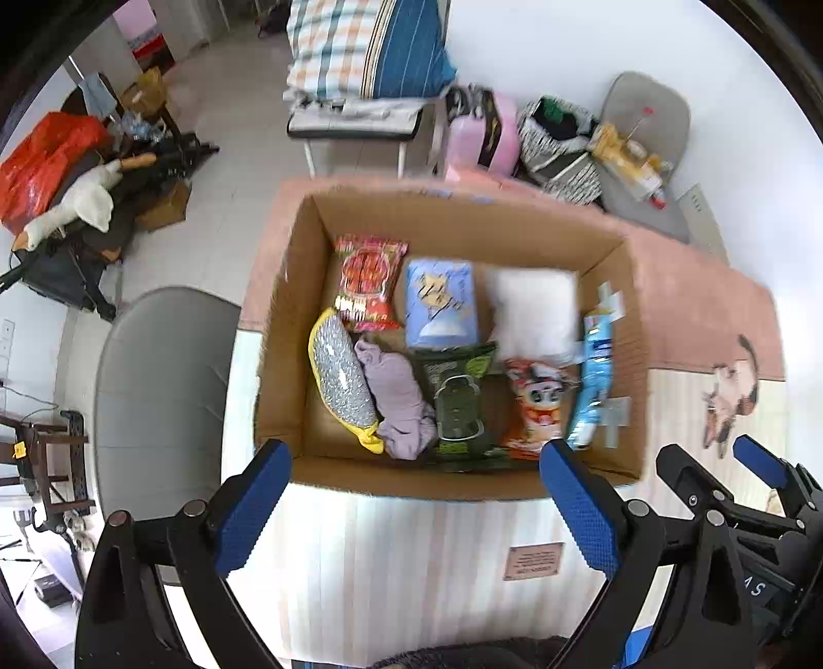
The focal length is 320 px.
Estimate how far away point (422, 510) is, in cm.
30.6
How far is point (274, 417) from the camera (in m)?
0.240
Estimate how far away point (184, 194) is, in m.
1.146
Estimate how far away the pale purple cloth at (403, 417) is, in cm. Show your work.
Physical span ≈ 10.1 cm
Edge pixels: (386, 353), (415, 458)
Span in the image = √((415 − 386)² + (458 − 353)²) = 109 px
Distance from the camera = focal length × physical span ÷ span in the image = 320 × 10.1 ÷ 109 = 29.7 cm
